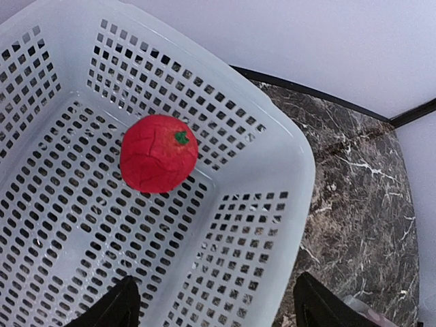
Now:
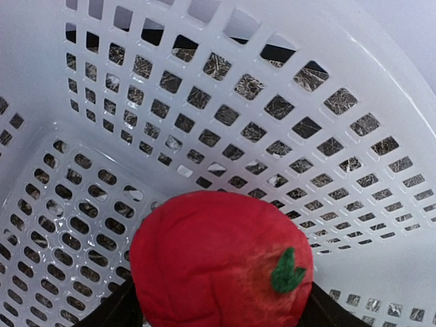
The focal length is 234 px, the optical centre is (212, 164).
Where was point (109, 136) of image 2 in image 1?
[104, 99]
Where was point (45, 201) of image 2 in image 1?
[67, 129]
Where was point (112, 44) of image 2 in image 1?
[113, 56]
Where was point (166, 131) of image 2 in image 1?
[130, 93]
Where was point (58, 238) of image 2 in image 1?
[71, 146]
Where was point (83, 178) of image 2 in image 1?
[88, 119]
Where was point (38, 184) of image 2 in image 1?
[63, 121]
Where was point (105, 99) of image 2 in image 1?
[106, 79]
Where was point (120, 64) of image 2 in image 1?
[115, 64]
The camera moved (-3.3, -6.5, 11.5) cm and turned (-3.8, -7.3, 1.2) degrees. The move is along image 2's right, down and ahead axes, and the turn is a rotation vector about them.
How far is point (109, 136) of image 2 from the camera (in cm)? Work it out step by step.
Same point in image 1: (104, 99)
Lens distortion: too large to triangulate
Depth: about 10.5 cm
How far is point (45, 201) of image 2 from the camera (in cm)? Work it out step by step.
Same point in image 1: (67, 129)
Lens distortion: too large to triangulate
Depth: about 9.8 cm
